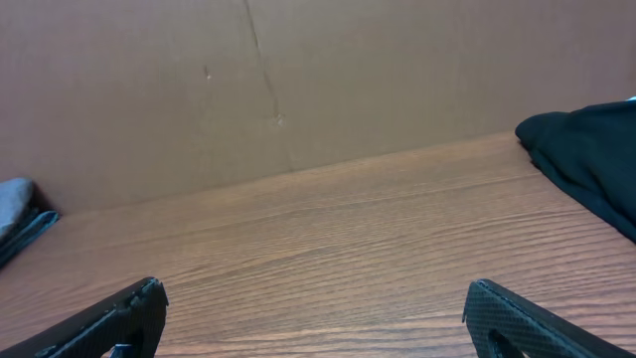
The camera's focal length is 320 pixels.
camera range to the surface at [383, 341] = 278 mm
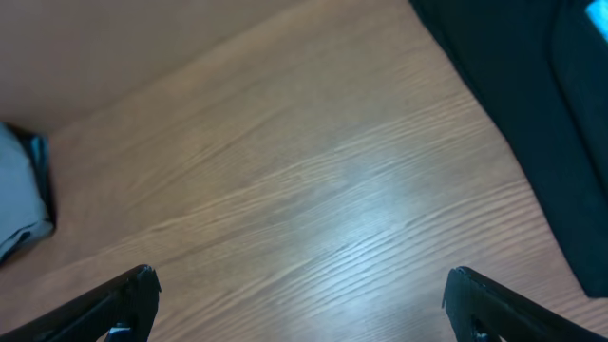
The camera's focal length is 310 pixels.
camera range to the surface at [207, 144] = 627 mm
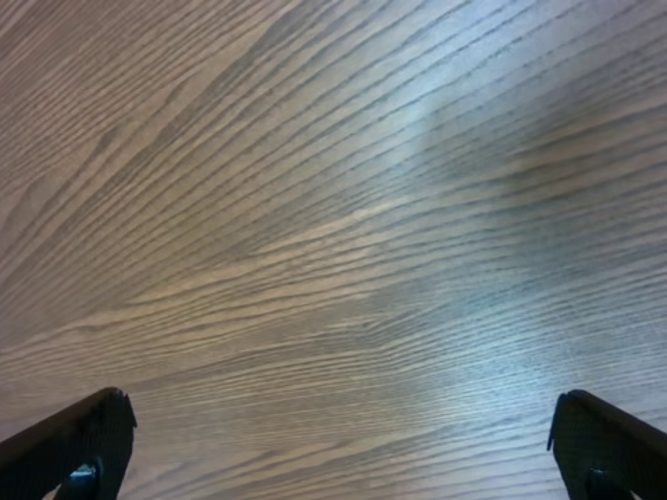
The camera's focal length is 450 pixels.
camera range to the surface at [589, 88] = 213 mm
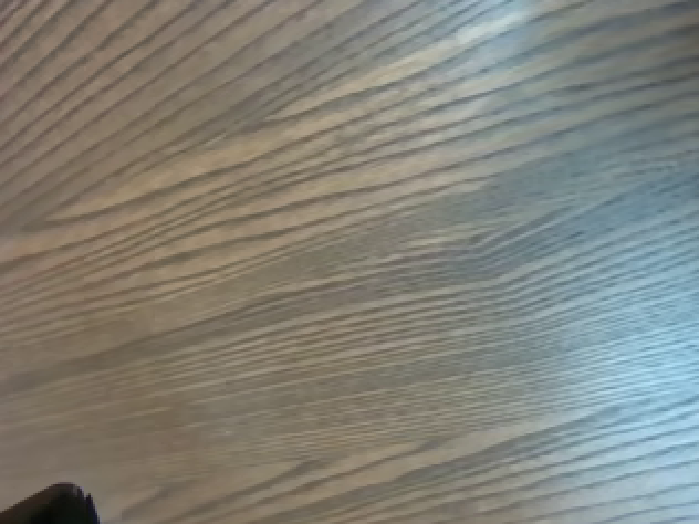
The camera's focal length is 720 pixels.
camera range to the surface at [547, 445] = 312 mm
